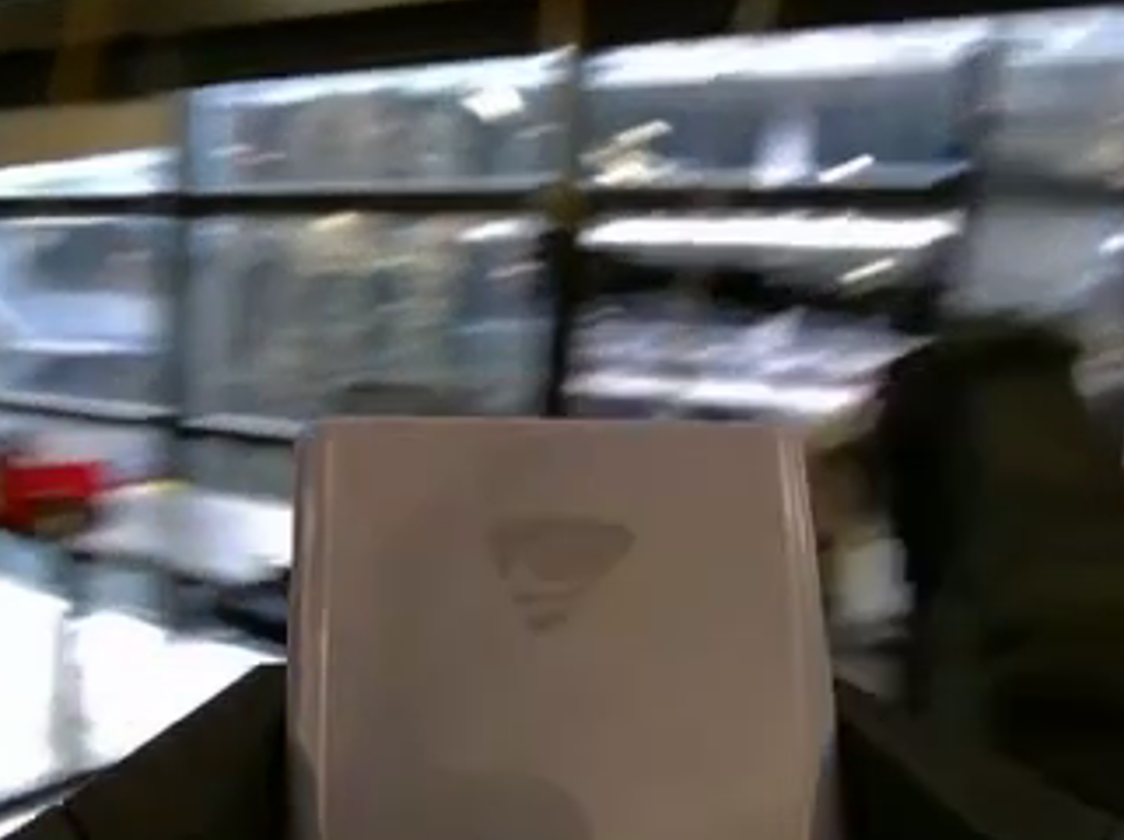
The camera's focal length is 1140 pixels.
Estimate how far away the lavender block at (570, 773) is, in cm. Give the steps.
True size: about 4.3 cm
Edges: (288, 773), (835, 773)
Apparent size = 835 - 288 = 547 px
Depth = focal length * true size / apparent size = 1140 * 4.3 / 547 = 9.0 cm
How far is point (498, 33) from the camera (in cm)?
340.4
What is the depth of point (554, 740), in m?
0.088
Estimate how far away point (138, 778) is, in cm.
7.9
